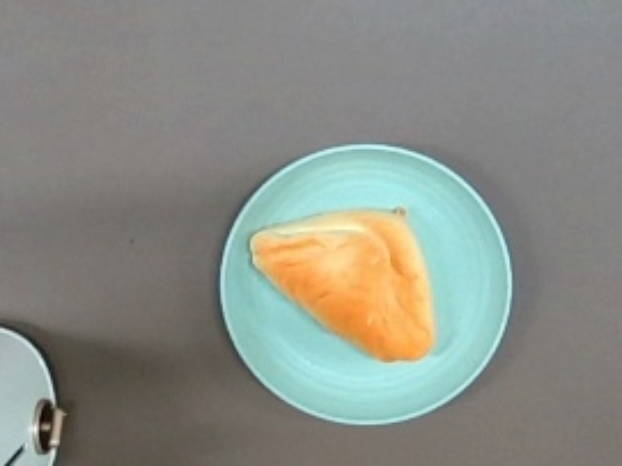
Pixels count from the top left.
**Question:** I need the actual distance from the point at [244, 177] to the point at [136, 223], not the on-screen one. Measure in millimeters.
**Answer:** Roughly 85 mm in a straight line.

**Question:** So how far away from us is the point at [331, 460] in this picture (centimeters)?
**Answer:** The camera is 65.9 cm from the point at [331, 460].

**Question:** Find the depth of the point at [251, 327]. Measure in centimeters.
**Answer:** Depth: 62.8 cm.

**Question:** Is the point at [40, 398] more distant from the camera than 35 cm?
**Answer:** yes

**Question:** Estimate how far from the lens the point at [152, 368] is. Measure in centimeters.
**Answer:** Approximately 65.2 cm.

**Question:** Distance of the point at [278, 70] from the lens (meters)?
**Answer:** Somewhere near 0.603 m.

